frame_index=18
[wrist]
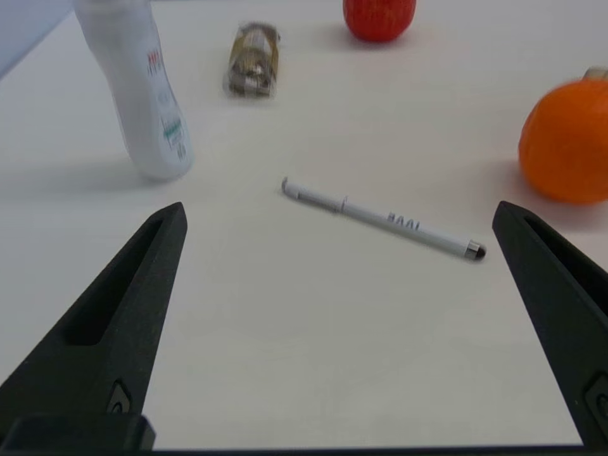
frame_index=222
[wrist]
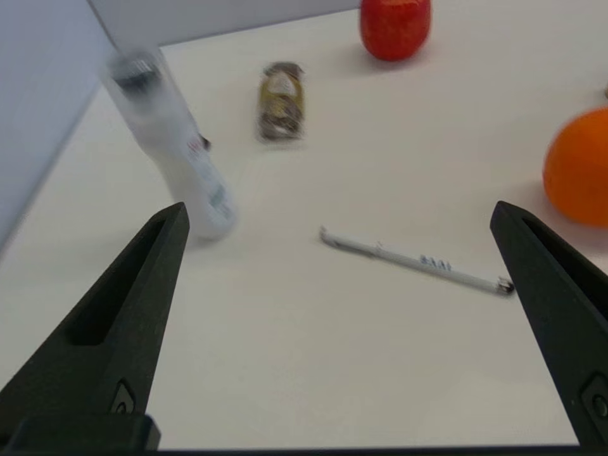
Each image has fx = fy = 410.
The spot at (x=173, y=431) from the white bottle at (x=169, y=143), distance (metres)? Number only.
0.175
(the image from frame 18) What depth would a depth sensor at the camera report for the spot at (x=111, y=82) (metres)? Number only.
0.248
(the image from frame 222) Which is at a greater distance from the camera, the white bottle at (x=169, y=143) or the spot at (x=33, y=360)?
white bottle at (x=169, y=143)
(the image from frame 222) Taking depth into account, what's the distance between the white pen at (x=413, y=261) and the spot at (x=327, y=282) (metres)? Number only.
0.061
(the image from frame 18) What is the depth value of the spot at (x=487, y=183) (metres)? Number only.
0.284
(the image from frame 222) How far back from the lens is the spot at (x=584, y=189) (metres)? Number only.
0.239
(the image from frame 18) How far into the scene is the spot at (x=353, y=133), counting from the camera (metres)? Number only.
0.331
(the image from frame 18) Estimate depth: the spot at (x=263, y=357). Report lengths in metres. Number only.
0.203
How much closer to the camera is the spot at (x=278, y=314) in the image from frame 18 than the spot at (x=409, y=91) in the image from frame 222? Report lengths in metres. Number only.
0.194
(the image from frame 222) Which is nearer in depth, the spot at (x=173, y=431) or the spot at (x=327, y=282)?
spot at (x=173, y=431)
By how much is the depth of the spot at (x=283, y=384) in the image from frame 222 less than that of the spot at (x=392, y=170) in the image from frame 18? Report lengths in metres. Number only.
0.053
